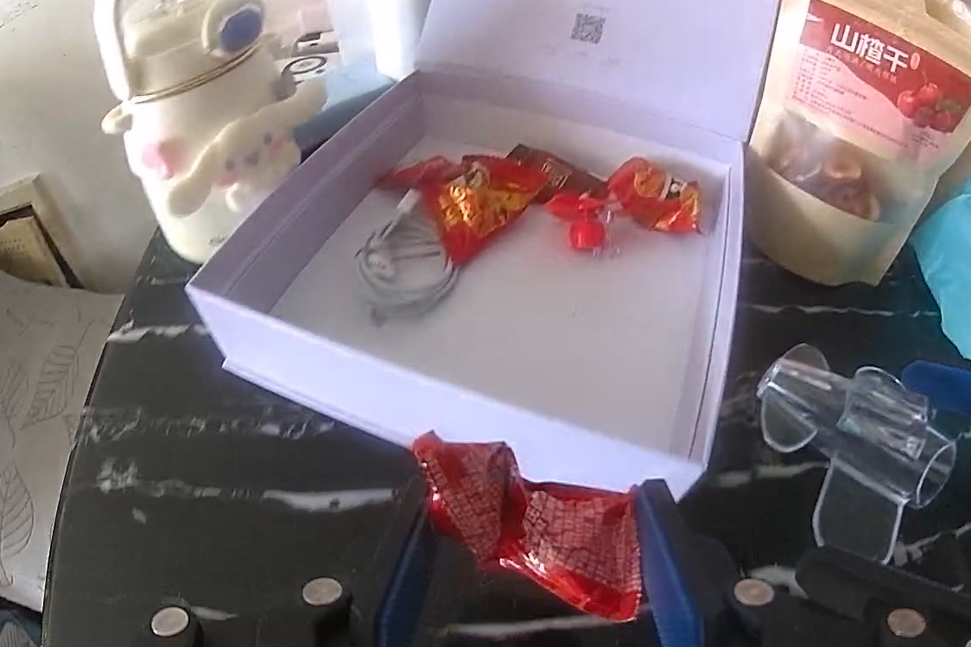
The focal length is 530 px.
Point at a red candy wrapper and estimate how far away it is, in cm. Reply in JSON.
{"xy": [660, 202], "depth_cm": 29.4}
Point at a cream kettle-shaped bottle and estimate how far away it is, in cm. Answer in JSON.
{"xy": [204, 112], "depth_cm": 19.8}
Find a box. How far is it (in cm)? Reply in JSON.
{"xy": [602, 15], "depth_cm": 28.3}
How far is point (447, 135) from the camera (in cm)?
35.5
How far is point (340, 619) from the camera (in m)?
0.07
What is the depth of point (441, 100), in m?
0.34
